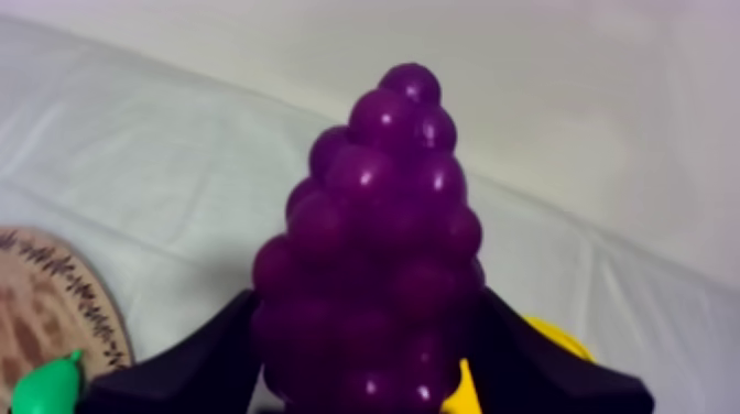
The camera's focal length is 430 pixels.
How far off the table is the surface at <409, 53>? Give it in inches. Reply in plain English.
Relative to the table, the height of the surface at <409, 53> is 4.4 inches.
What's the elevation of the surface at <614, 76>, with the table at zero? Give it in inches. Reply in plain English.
The surface at <614, 76> is 7.3 inches above the table.
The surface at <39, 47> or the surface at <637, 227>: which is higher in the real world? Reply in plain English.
The one that's higher is the surface at <637, 227>.
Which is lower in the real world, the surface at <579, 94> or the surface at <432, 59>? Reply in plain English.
The one that's lower is the surface at <432, 59>.
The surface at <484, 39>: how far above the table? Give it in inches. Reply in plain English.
The surface at <484, 39> is 6.1 inches above the table.
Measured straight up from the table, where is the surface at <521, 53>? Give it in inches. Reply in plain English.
Relative to the table, the height of the surface at <521, 53> is 6.3 inches.
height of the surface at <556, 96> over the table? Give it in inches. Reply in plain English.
Measured up from the table, the surface at <556, 96> is at 5.4 inches.
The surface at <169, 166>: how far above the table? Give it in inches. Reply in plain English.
The surface at <169, 166> is 0.0 inches above the table.
